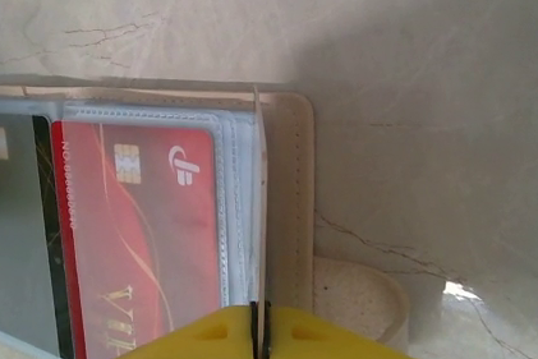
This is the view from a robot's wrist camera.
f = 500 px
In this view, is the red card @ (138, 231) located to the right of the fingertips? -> No.
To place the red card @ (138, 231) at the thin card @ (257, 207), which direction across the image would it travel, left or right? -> right
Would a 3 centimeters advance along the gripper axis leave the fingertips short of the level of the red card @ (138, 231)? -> Yes.
